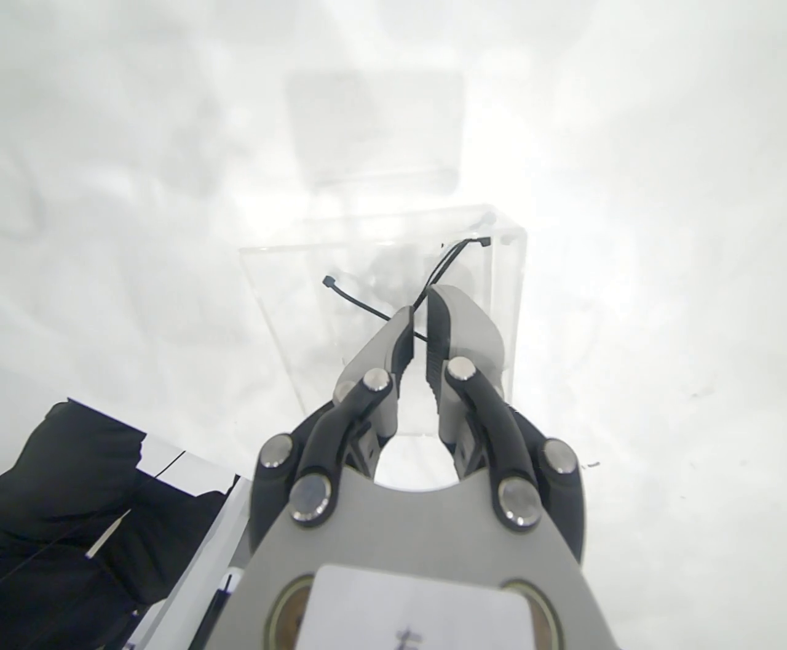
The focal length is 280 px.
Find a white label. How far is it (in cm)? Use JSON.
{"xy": [356, 608], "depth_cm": 4.5}
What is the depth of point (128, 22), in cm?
9.6
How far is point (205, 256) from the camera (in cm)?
13.6
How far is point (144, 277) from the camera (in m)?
0.144
